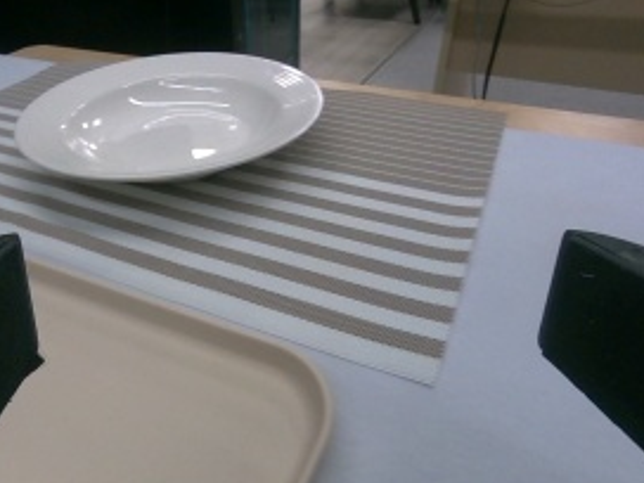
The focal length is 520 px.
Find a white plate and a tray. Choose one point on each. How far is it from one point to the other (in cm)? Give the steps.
White plate: pixel (164, 117), depth ≈ 41.4 cm
Tray: pixel (155, 443), depth ≈ 19.4 cm
Offset in the image plane ≈ 18.7 cm
Depth offset = 41.4 - 19.4 = 22.0 cm
Distance = √(offset in the image plane² + depth offset²) = √(18.7² + 22.0²) = 28.9 cm
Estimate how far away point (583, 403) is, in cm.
20.1
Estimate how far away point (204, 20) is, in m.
1.48
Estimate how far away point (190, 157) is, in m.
0.36
